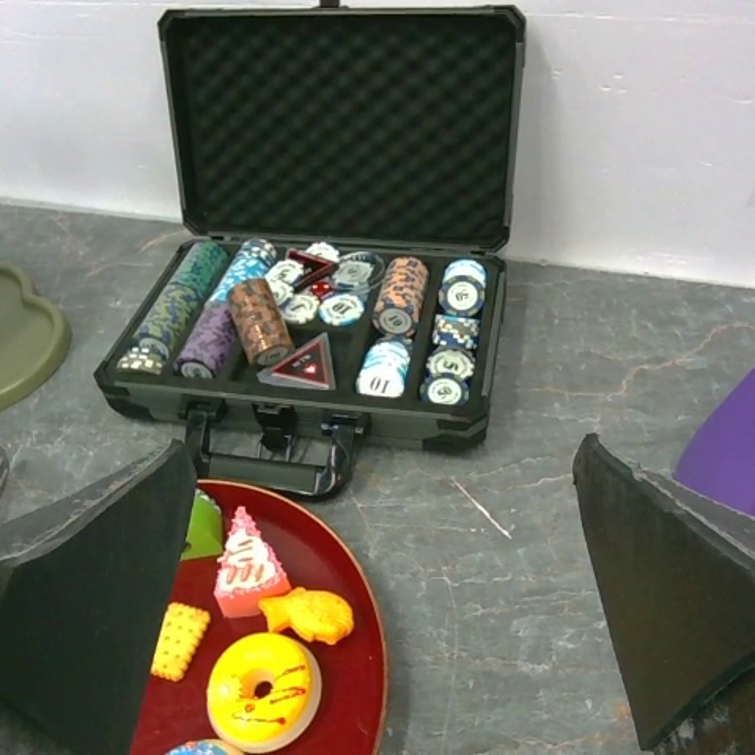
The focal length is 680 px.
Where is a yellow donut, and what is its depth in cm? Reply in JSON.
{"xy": [266, 669], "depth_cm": 41.2}
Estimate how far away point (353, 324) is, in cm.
59.2
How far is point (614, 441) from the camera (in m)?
0.551
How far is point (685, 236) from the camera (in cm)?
67.6
